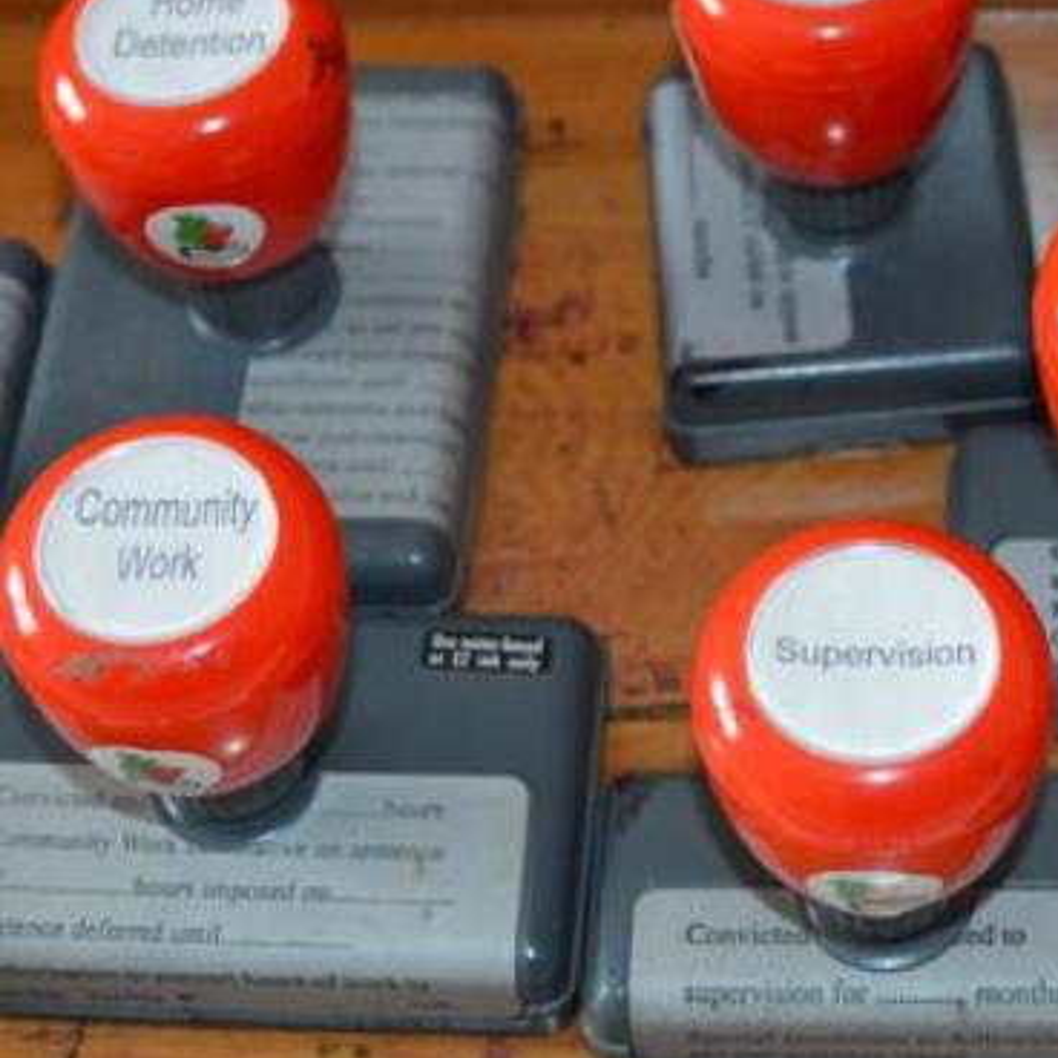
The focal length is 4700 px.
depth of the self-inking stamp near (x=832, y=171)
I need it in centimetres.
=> 60.5
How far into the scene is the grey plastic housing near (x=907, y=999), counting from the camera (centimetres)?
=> 56.3
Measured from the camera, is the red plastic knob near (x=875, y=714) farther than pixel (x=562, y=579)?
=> no
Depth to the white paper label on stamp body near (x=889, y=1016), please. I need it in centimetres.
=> 56.4
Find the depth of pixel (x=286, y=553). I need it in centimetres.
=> 54.9
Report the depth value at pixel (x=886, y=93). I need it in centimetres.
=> 58.9
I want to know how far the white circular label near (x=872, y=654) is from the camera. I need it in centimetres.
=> 53.5
